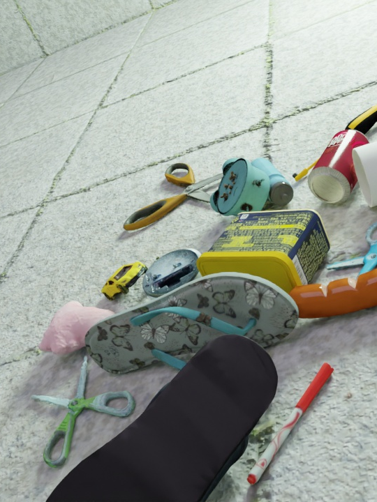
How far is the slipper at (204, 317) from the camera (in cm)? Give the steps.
Edge pixels: (86, 350), (293, 298)
Physical size parallel to the image plane ≈ 23.8 cm
Apparent size = √((293 - 86)² + (350 - 298)²) = 213 px
Focal length ≈ 640 px
Depth = focal length · physical size / apparent size = 640 · 23.8 / 213 = 71.5 cm
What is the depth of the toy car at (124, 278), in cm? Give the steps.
Edge pixels: (139, 261), (106, 297)
Physical size parallel to the image plane ≈ 6.9 cm
Apparent size = √((139 - 106)² + (297 - 261)²) = 49 px
Depth = focal length · physical size / apparent size = 640 · 6.9 / 49 = 90.1 cm
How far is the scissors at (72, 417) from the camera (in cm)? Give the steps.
Edge pixels: (43, 460), (132, 395)
Physical size parallel to the image plane ≈ 13.0 cm
Apparent size = √((132 - 43)² + (460 - 395)²) = 110 px
Depth = focal length · physical size / apparent size = 640 · 13.0 / 110 = 75.6 cm
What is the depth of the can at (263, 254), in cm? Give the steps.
Edge pixels: (200, 256), (326, 255)
Physical size parallel to the image plane ≈ 15.8 cm
Apparent size = √((326 - 200)² + (256 - 255)²) = 126 px
Depth = focal length · physical size / apparent size = 640 · 15.8 / 126 = 80.3 cm
